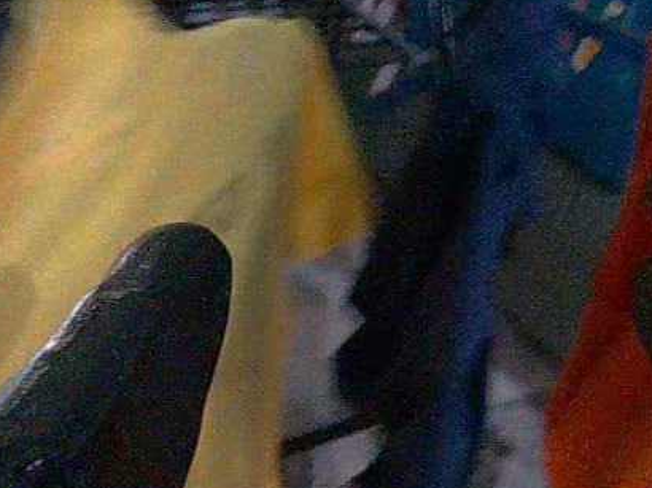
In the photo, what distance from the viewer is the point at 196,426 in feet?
0.30

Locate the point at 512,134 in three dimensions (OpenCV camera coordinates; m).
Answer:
(0.081, -0.047, 0.270)

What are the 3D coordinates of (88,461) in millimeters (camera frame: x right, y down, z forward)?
(-21, 20, 61)

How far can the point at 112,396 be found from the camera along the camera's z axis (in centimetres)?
6.4

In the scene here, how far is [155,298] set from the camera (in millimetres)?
77

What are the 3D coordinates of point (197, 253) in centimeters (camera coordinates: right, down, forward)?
(-1.7, 0.1, 9.1)

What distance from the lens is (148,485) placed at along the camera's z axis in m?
0.07

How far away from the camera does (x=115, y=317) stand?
0.07 m

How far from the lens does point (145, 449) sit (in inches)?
2.85

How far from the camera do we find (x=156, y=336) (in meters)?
0.07

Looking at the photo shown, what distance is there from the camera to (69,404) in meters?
0.06

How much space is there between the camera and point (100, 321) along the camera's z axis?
72mm
